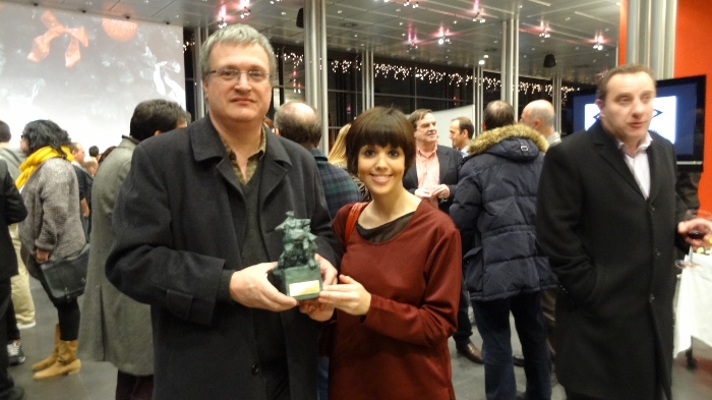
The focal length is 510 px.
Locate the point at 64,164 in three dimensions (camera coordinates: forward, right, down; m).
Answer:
(3.51, -2.03, -0.25)

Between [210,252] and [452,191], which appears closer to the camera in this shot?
[210,252]

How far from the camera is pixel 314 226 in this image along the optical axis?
1460 millimetres

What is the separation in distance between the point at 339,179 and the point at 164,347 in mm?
1346

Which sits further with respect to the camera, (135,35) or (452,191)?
(135,35)

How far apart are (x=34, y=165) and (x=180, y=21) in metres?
7.95

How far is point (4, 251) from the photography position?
3.10 meters

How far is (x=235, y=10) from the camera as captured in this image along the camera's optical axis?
32.1 feet

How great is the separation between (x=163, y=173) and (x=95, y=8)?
988 centimetres

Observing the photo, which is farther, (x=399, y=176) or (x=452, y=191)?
(x=452, y=191)

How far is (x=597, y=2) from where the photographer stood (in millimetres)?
9766

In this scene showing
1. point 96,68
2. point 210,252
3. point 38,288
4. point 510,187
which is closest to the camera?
point 210,252

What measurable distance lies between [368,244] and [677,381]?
305 centimetres

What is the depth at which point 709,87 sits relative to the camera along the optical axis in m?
4.16

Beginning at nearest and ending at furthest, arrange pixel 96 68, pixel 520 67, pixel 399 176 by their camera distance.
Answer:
pixel 399 176, pixel 96 68, pixel 520 67

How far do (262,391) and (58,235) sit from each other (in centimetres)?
278

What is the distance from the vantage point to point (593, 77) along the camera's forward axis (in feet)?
59.6

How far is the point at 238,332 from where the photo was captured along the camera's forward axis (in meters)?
1.24

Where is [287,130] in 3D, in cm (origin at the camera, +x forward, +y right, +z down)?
(254, -35, -35)

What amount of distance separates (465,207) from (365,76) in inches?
464

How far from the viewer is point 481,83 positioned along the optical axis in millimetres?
16391

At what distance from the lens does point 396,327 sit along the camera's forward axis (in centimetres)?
133

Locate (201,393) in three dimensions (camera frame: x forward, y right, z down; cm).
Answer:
(123, -38, 47)
